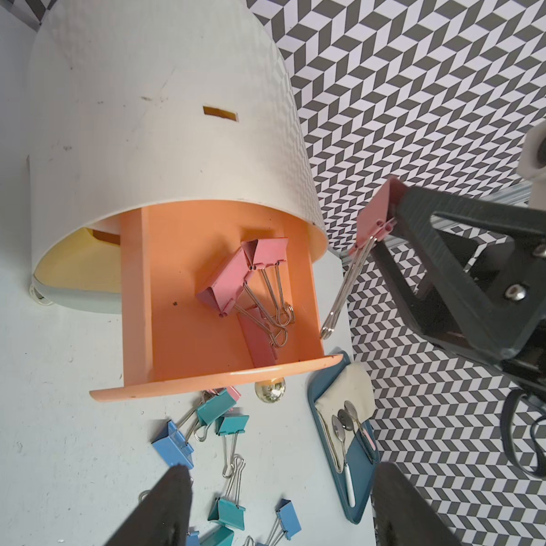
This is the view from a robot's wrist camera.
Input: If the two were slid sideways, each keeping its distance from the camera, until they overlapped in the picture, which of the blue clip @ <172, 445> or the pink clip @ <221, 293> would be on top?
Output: the pink clip
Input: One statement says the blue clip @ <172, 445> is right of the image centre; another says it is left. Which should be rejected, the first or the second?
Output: the first
